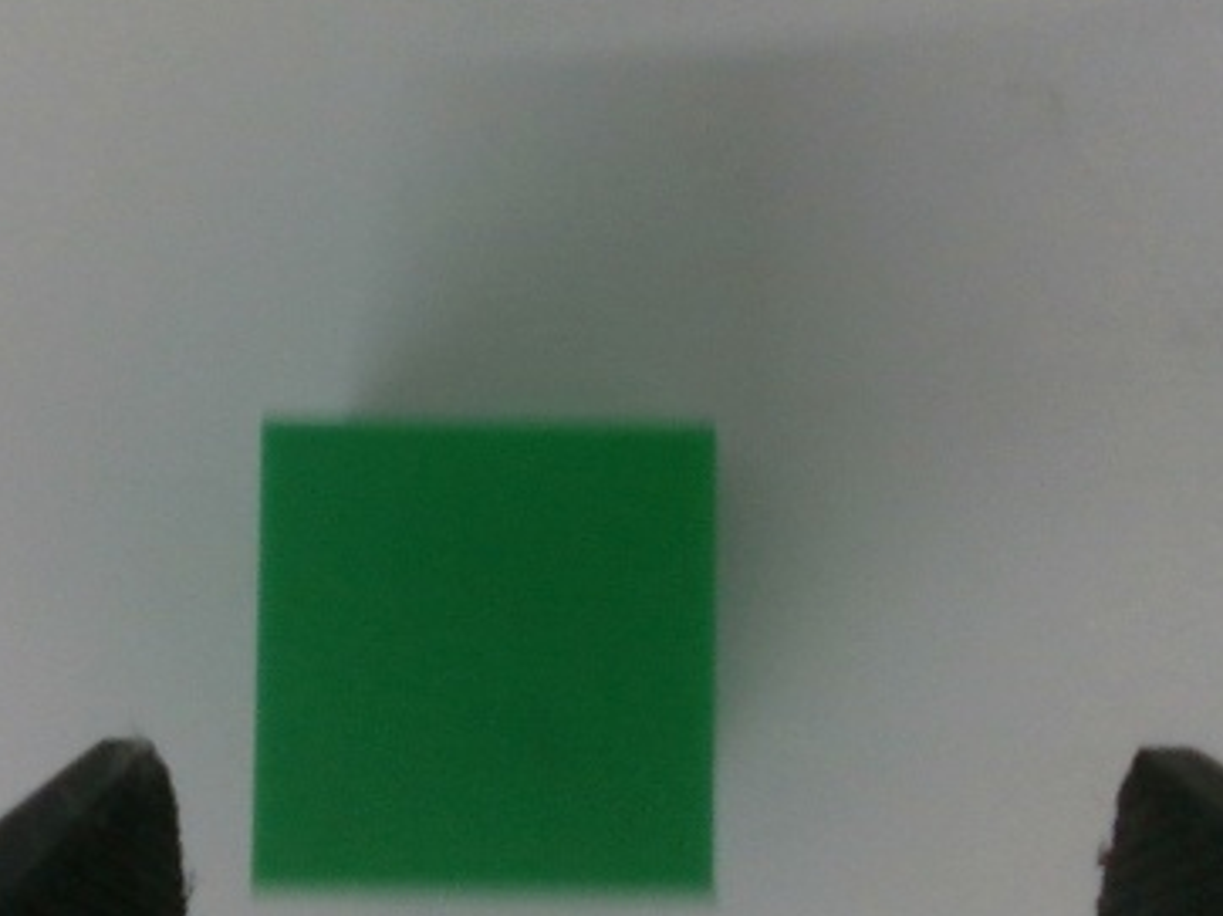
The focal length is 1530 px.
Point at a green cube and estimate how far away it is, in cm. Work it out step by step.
Location: (484, 654)
Edges: (484, 420), (484, 894)
Size in the image = 894 - 420 = 474 px
Actual size: about 5.1 cm
Depth = focal length * actual size / size in the image = 1530 * 5.1 / 474 = 16.5 cm
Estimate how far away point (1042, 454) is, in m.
0.213
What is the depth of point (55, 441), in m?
0.210
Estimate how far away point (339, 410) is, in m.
0.211
